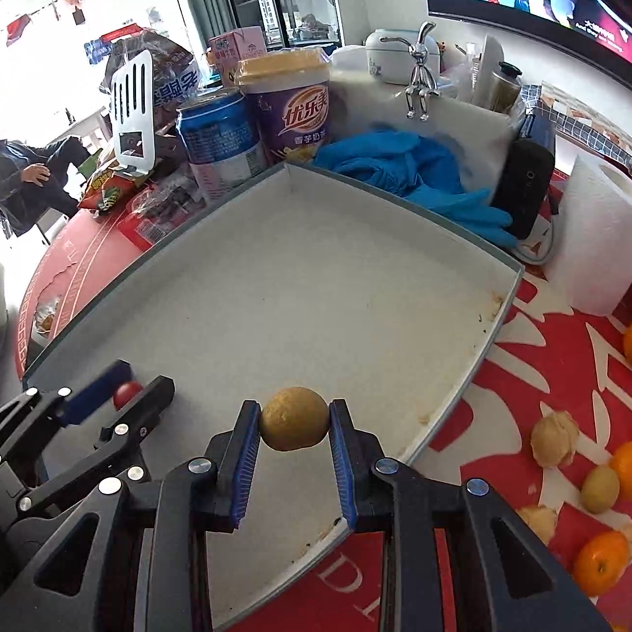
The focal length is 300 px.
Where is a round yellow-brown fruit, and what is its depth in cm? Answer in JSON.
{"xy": [294, 425], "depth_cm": 10.2}
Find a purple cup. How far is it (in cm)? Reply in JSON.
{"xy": [292, 115], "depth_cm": 19.1}
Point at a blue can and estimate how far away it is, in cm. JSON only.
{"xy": [221, 145], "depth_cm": 18.9}
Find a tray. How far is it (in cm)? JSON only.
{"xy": [316, 291], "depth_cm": 18.8}
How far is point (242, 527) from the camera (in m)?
0.120
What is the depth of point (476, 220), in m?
0.174
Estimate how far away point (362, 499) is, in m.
0.067
